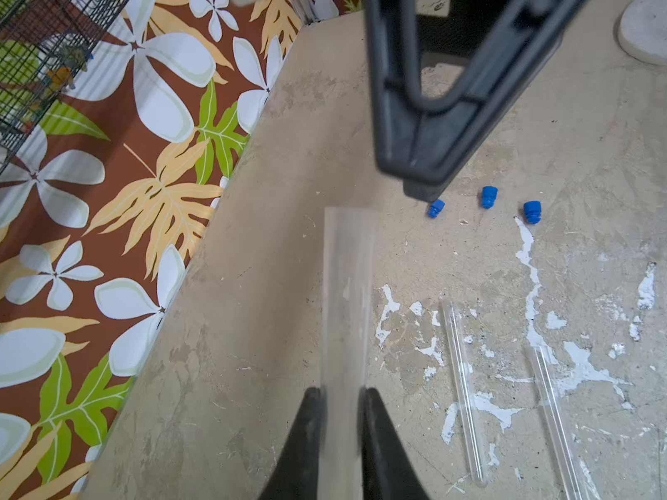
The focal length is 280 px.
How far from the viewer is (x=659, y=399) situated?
213 millimetres

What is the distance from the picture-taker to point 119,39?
1.381 feet

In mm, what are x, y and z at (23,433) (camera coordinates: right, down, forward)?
(-439, 244, 413)

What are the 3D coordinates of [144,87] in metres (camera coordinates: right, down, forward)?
(-0.305, -0.247, 0.459)

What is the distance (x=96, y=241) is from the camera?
0.443 metres

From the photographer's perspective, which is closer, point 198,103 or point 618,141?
point 618,141

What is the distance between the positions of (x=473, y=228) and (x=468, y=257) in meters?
0.034

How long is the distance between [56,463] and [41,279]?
0.909 ft

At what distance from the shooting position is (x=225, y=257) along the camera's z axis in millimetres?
495

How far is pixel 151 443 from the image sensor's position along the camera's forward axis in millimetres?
422

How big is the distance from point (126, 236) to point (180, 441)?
0.310 metres

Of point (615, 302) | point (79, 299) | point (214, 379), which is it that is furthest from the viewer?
point (79, 299)

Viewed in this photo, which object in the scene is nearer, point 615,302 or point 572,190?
point 615,302

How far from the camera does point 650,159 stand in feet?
0.882

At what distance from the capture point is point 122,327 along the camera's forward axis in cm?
49.5

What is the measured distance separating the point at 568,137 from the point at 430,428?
334 mm

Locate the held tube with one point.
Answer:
(347, 294)

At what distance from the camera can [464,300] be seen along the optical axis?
0.985 feet
